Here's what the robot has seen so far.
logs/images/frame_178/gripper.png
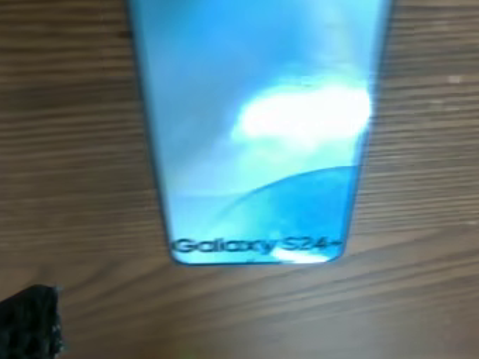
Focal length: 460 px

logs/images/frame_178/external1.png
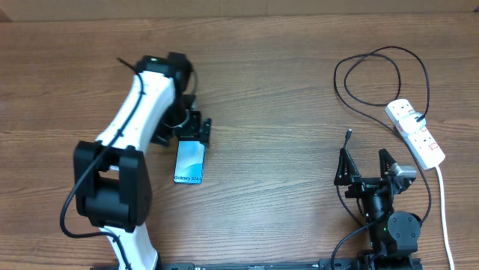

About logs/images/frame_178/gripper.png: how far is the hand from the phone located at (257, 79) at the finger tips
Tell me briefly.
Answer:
75 mm away.
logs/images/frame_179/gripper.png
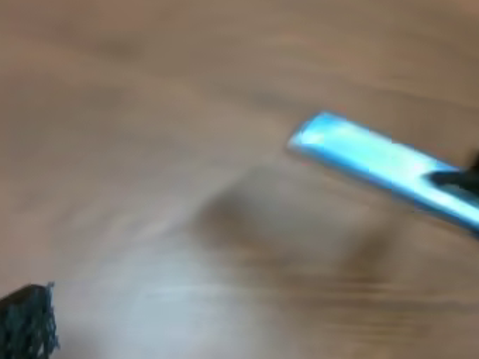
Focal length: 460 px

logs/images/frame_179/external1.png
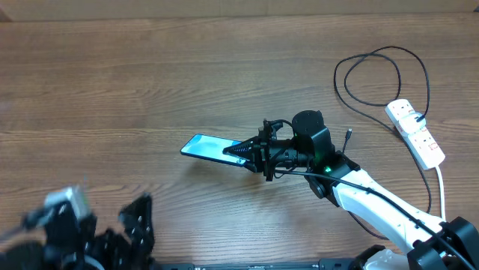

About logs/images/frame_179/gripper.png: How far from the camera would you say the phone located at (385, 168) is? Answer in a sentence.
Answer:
It's roughly 323 mm from the lens.
